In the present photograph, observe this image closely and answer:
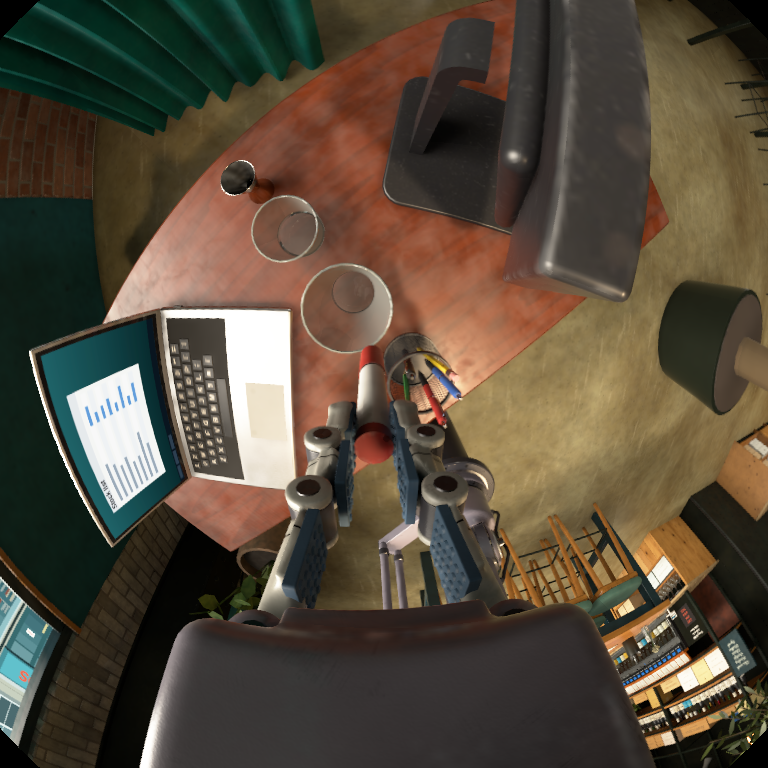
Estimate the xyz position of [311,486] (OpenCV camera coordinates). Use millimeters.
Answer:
(-22, 32, 91)

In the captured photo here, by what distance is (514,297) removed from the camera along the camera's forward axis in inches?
16.86

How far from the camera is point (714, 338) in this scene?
945 mm

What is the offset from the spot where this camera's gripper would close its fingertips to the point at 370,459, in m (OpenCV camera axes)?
(-0.002, 0.008, -0.003)

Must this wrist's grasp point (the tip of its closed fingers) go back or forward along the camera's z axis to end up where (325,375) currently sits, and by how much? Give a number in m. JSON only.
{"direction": "forward", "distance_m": 0.325}

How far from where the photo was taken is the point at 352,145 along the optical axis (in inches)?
13.09

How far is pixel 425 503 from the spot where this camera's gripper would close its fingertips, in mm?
51

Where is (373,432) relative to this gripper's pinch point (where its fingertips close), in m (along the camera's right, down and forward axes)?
(0.000, -0.005, -0.008)

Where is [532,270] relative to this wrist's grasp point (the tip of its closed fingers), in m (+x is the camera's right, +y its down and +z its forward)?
(0.059, -0.067, -0.037)

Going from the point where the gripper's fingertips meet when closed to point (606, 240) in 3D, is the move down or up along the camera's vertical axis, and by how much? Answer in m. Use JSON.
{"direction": "up", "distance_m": 0.070}

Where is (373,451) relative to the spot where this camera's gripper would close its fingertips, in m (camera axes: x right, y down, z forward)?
(0.000, 0.004, -0.005)

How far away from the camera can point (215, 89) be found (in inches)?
28.19

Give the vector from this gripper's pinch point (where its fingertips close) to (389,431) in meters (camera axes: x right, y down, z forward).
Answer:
(0.007, -0.004, -0.001)

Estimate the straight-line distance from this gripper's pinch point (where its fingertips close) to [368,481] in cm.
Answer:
162.0

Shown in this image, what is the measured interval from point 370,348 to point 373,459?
12.2cm

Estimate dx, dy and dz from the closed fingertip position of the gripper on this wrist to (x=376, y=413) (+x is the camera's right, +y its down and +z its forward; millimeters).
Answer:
(1, -12, 7)

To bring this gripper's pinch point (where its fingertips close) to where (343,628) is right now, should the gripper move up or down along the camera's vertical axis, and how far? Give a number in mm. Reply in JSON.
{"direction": "down", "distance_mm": 17}

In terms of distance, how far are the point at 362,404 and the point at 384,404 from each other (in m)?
0.01

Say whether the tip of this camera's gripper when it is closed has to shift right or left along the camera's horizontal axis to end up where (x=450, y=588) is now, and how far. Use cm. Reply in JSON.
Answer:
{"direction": "right", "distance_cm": 2.3}
